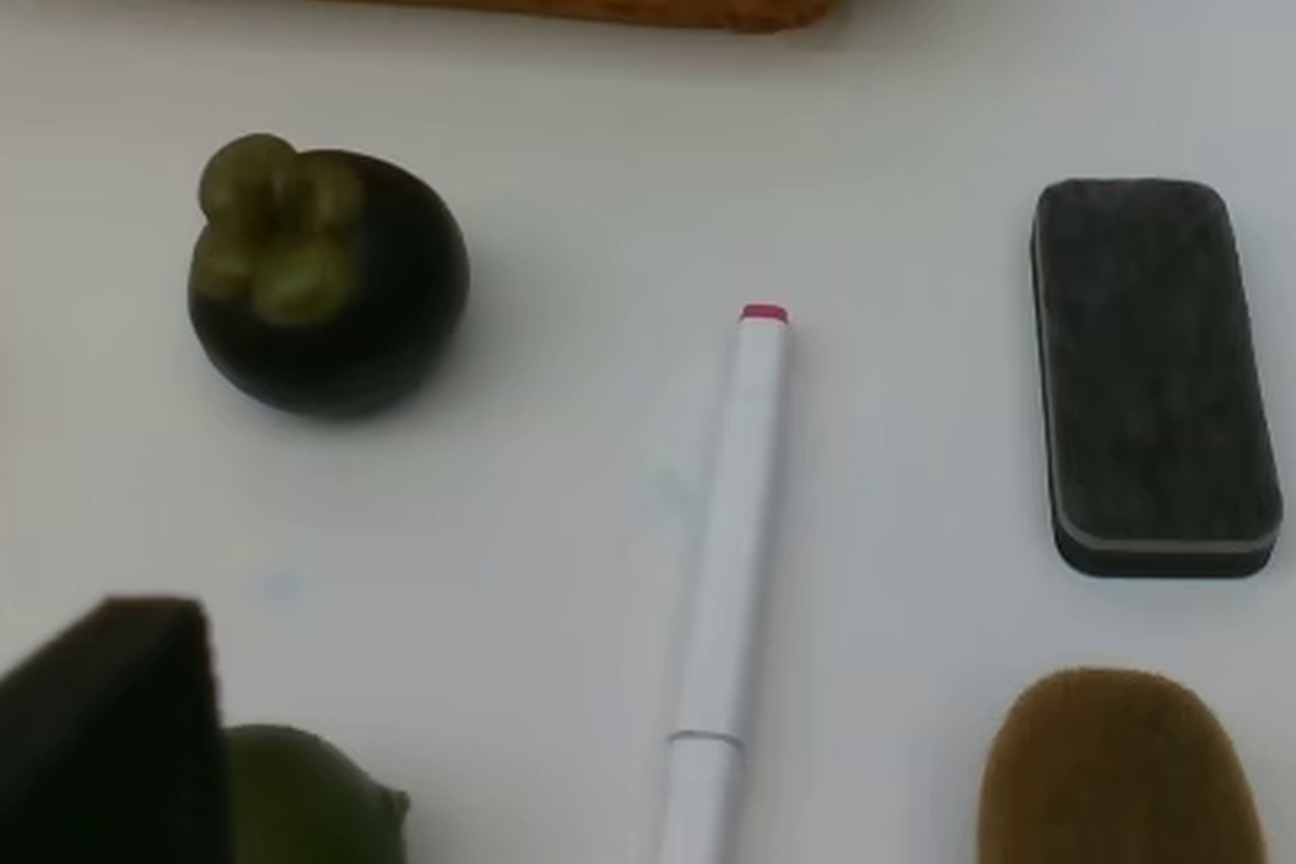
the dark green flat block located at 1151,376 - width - 5.0 cm
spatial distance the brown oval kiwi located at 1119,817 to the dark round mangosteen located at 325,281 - 20.0 cm
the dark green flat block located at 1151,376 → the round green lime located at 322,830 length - 21.1 cm
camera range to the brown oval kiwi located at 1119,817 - 34.8 cm
